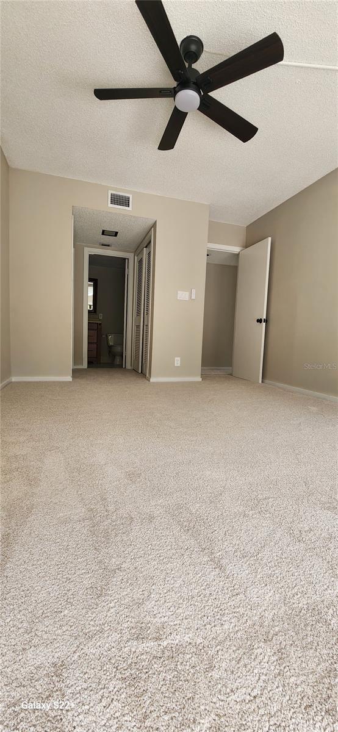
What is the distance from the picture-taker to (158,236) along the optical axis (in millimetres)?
3939

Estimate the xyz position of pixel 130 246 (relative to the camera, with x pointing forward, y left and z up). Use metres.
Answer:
(5.12, 0.64, 2.02)

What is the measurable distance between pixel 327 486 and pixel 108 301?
700 centimetres

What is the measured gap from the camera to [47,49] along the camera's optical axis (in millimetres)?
1984

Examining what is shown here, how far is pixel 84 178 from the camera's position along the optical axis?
358 cm

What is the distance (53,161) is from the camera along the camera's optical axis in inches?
128

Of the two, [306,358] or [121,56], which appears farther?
[306,358]

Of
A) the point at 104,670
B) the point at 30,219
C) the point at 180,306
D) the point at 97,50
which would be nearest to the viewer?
the point at 104,670

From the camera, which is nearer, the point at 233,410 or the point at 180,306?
the point at 233,410

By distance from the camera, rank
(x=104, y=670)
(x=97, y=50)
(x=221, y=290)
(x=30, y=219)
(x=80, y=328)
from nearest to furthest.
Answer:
(x=104, y=670) → (x=97, y=50) → (x=30, y=219) → (x=80, y=328) → (x=221, y=290)

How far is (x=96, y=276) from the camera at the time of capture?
7430mm

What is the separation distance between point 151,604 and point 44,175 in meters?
4.17

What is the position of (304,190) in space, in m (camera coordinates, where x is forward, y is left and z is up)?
(3.61, -1.61, 2.09)

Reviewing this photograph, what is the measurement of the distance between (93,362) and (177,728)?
22.2 feet

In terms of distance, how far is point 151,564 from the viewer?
2.57 feet

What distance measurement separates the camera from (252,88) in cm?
221

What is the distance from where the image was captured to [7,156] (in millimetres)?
3178

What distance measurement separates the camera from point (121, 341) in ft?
24.3

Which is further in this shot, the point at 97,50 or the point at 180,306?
the point at 180,306

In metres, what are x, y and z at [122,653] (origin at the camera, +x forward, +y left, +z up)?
(0.55, 0.08, -0.52)

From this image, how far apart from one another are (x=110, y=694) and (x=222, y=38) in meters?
2.94

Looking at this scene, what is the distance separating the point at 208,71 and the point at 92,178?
7.09 ft

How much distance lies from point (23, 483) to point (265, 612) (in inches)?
37.2
